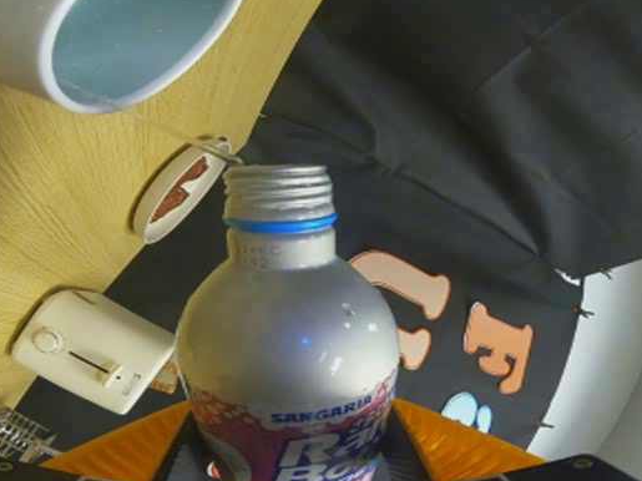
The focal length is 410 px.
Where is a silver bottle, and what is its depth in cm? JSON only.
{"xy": [286, 328], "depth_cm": 9.3}
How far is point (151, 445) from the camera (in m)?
0.105
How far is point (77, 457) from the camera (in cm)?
9.3
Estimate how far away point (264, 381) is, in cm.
9.2
